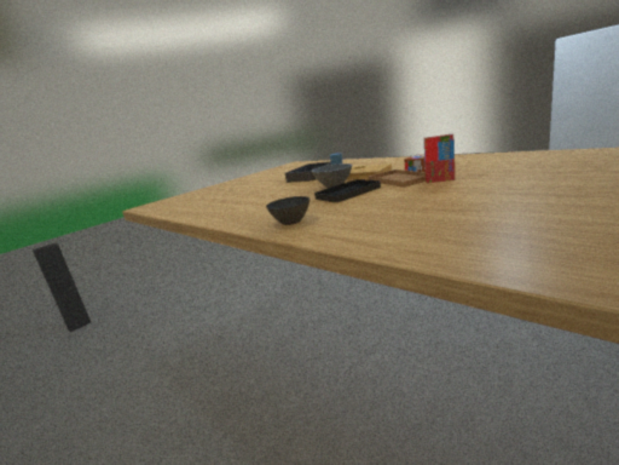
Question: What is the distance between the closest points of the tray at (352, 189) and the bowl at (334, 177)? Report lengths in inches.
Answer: ~0.7 inches

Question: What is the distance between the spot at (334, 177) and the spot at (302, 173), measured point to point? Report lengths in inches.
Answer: ~7.6 inches

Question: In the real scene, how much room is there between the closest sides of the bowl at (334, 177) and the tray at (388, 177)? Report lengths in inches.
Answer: ~1.7 inches

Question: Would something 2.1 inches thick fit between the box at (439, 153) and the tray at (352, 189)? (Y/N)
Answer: Y

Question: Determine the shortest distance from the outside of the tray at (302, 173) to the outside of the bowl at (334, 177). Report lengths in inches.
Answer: ~3.4 inches

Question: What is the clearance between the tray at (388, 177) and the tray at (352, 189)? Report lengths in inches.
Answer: ~0.9 inches

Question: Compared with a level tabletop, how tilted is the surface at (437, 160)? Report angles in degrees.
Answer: ~90 degrees

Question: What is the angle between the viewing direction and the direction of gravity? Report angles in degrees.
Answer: ~72 degrees

